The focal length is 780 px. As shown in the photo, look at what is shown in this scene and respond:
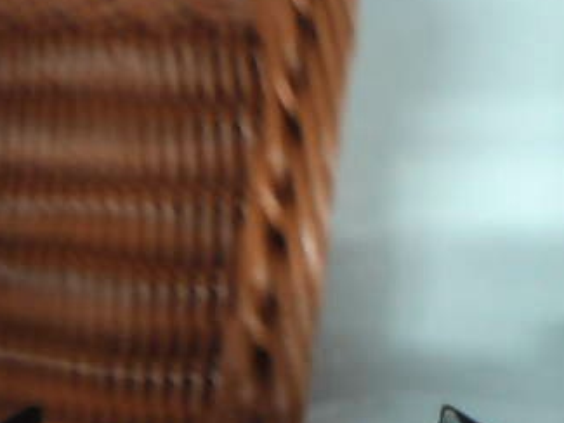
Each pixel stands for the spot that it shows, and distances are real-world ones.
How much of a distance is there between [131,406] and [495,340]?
0.10 metres

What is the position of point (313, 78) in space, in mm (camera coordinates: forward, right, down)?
(160, 6, -27)

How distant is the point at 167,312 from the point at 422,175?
0.08 meters

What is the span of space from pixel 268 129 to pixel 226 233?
0.06 metres

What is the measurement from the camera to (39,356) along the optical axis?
0.697 ft

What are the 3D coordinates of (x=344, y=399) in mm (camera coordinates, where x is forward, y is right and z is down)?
(202, 16, 49)

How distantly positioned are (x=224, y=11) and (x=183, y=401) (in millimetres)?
104

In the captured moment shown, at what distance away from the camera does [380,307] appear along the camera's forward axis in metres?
0.20

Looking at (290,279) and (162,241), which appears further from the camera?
(162,241)

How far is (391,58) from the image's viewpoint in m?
0.22

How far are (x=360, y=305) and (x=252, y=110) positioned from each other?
0.06 meters

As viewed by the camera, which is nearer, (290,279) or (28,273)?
(290,279)

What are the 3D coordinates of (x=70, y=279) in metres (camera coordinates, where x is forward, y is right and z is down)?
(0.215, -0.059, 0.019)

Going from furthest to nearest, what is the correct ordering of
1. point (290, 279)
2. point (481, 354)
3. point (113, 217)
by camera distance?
point (113, 217) > point (481, 354) > point (290, 279)

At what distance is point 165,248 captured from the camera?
21.1 centimetres

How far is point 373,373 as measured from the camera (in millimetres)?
201

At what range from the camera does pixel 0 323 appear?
0.22m

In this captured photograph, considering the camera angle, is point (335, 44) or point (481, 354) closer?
point (335, 44)

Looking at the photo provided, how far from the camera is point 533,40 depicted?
20.7 cm

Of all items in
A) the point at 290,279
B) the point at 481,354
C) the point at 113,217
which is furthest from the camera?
the point at 113,217

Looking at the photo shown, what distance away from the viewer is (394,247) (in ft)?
0.68

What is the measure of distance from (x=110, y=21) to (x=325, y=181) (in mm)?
98

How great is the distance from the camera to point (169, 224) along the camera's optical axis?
21.2cm
